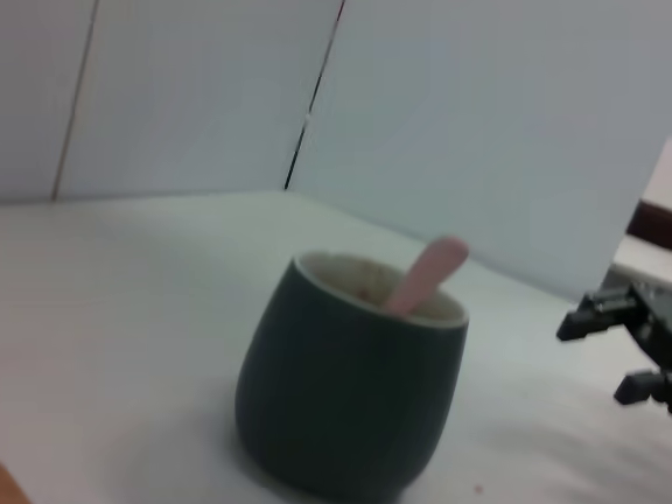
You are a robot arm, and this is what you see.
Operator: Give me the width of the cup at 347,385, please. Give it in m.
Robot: 0.088
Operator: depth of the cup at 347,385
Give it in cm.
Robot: 27.7
